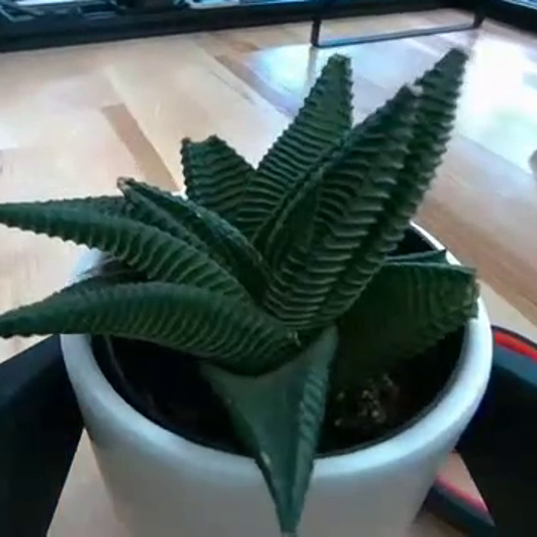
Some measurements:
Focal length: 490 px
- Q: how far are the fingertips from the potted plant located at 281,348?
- 3.4cm.
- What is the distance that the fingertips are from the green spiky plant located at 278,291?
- 3.6cm.
